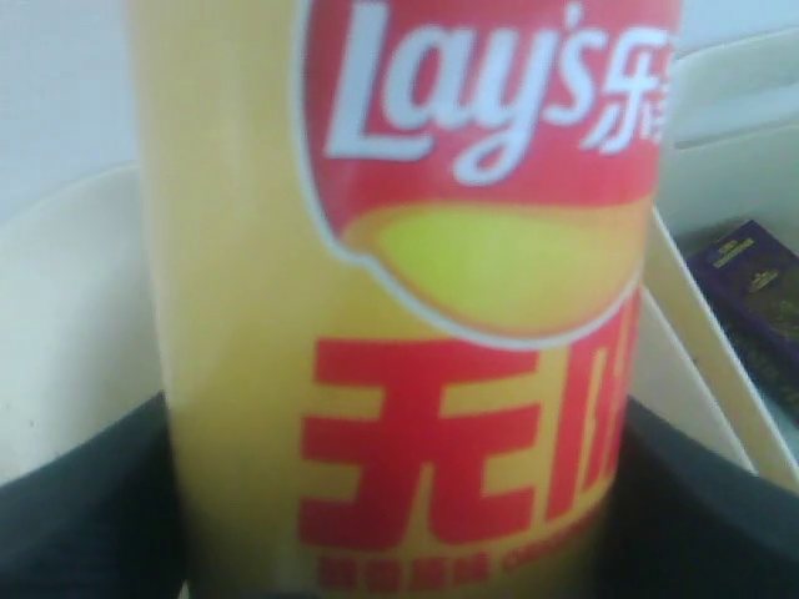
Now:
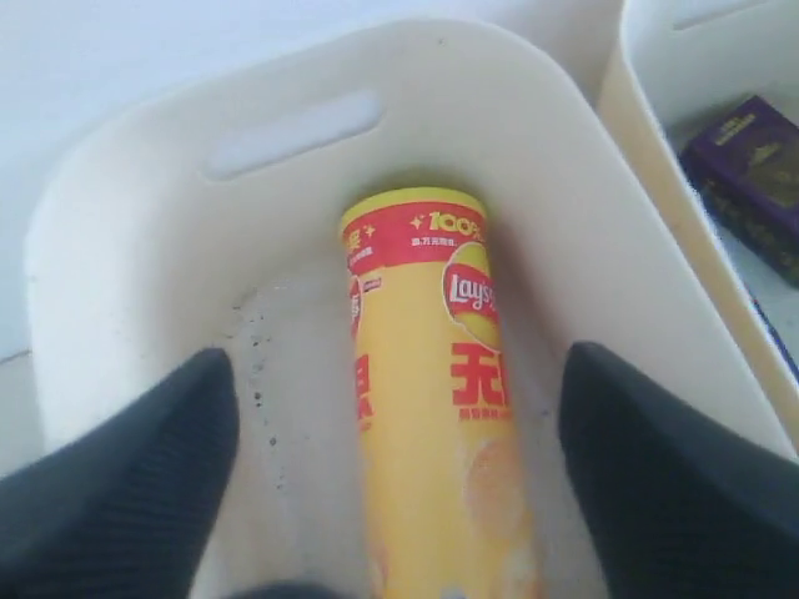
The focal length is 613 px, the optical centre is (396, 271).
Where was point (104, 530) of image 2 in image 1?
on the gripper
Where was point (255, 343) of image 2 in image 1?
hidden
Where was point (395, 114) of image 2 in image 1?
hidden
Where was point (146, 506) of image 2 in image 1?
on the gripper
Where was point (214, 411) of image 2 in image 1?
on the gripper
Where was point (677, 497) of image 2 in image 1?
on the gripper
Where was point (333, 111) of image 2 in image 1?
hidden
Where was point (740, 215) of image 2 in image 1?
[741, 343]
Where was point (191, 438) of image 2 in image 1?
on the gripper
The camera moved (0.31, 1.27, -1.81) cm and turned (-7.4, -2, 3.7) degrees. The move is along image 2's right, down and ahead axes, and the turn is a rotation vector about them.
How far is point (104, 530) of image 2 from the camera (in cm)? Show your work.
Same point in image 1: it moves with the camera, so can't triangulate
Estimated depth ≈ 6.3 cm
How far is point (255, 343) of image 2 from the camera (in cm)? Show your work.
Same point in image 1: hidden, so can't triangulate
Estimated depth ≈ 33.3 cm
